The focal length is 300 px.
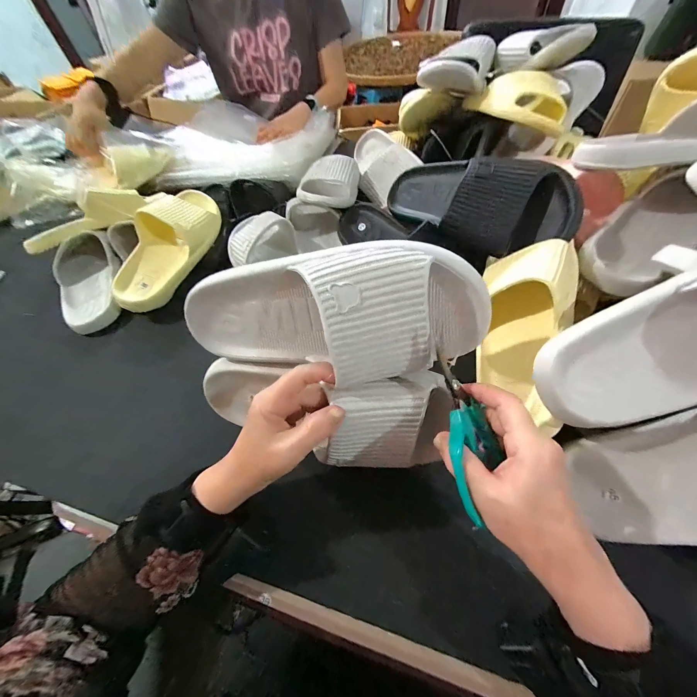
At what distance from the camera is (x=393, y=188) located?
1.620 feet

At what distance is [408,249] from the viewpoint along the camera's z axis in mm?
239

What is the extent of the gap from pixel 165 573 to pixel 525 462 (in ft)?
0.997

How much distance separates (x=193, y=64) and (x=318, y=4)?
1.352m

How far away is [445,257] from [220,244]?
47.4cm

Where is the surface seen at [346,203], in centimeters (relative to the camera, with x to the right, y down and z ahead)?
(-0.4, -25.4, 51.8)

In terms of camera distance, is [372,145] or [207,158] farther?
[207,158]

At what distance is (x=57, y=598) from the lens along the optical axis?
0.249 metres

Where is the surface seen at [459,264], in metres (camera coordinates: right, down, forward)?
(0.092, -0.069, 0.244)

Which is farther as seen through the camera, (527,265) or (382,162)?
(382,162)

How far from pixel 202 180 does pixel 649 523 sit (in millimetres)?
912

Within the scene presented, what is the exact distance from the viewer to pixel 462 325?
0.859 feet

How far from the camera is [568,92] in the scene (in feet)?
1.612

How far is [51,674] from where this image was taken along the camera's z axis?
0.678 feet

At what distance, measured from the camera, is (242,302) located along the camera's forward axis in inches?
11.15

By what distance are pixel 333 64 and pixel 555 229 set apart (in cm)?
99.2

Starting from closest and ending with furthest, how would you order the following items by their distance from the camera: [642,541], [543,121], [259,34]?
1. [642,541]
2. [543,121]
3. [259,34]

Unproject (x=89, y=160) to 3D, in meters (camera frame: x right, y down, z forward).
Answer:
(-0.614, -0.444, 0.702)

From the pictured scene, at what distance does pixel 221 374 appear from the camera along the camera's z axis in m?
0.321

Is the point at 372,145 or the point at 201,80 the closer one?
the point at 372,145

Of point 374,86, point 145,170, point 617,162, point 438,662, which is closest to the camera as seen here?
point 438,662

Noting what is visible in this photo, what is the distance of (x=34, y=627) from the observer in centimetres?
23.4

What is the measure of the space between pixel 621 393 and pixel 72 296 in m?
0.743
